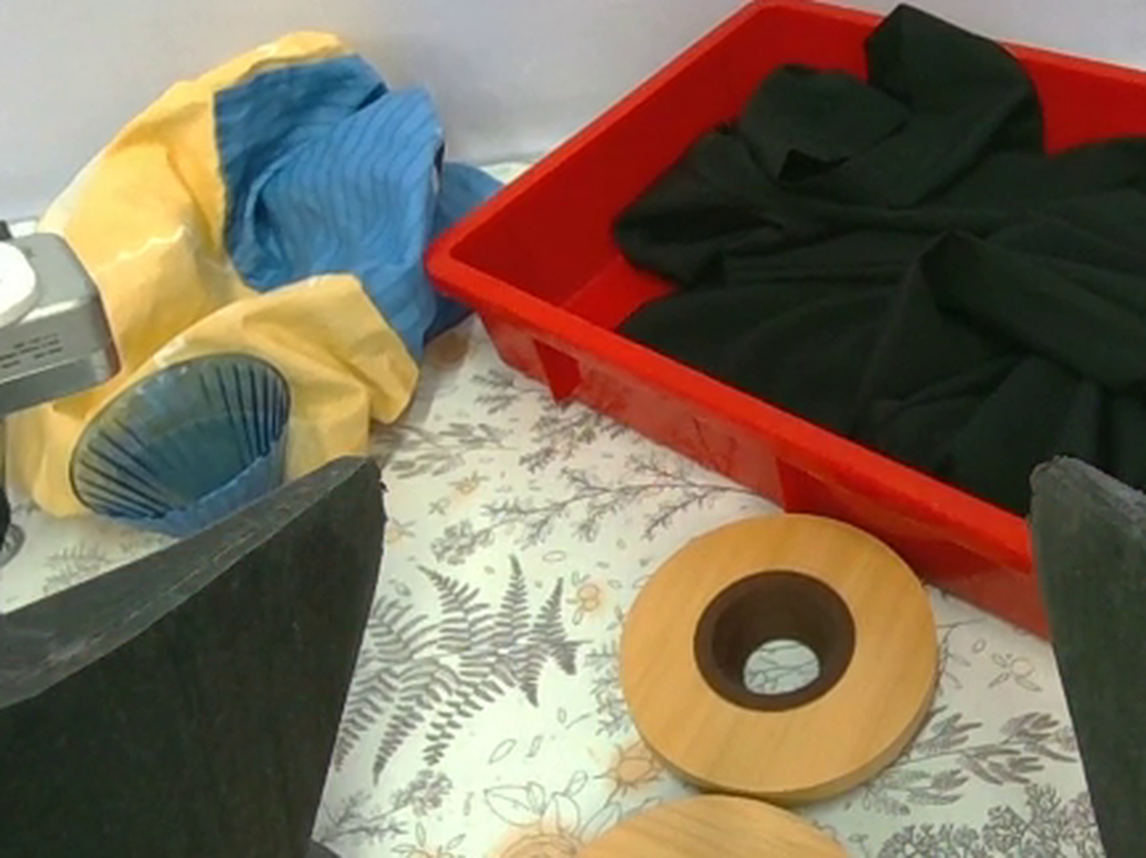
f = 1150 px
How far is the wooden disc near x=795, y=578 to the filter near x=181, y=451 in m? Answer in JSON. Answer: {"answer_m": 0.291}
how wide would u say the wooden disc near x=795, y=578 is
(Unit: m) Answer in JSON. Answer: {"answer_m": 0.120}
How far is the filter near x=181, y=451 from me, looking through this camera in m? Answer in JSON. Answer: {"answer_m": 0.526}
